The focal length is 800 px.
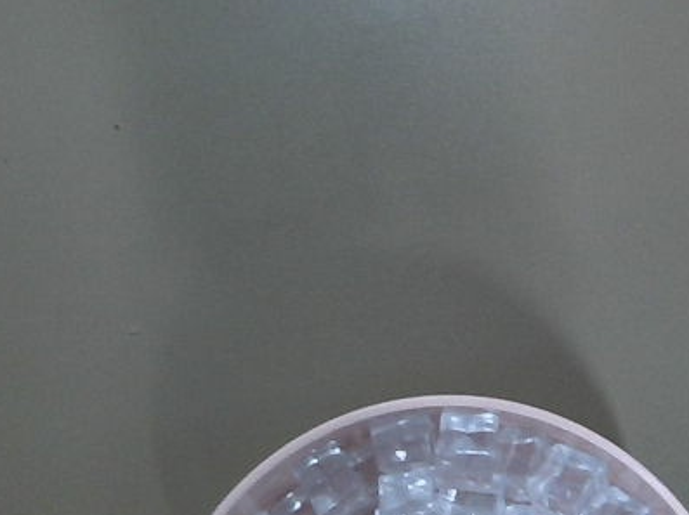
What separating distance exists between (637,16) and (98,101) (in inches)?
9.94

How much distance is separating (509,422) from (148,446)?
179 millimetres

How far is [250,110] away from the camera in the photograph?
38.0cm

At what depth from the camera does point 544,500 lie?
0.961ft

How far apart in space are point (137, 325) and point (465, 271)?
0.504 feet

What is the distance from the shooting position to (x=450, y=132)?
0.367 metres

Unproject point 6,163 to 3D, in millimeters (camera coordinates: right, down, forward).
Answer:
(-157, -44, 394)

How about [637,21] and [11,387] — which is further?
[11,387]

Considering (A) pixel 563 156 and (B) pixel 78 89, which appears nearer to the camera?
(A) pixel 563 156

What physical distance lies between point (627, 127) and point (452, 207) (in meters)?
0.088

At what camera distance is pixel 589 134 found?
358mm

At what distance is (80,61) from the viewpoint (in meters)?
0.392

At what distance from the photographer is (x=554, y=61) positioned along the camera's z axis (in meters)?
0.362

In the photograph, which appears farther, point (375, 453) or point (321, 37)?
point (321, 37)

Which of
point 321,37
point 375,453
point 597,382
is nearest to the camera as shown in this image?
point 375,453

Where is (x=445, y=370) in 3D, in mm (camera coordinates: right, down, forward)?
(46, 51, 362)

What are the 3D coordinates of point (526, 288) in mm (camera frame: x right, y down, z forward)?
(83, 14, 359)

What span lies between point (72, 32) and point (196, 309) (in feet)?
0.470

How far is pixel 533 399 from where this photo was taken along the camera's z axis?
356mm

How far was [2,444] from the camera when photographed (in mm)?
388

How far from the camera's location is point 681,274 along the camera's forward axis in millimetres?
350

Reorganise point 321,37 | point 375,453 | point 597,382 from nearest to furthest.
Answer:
point 375,453 < point 597,382 < point 321,37
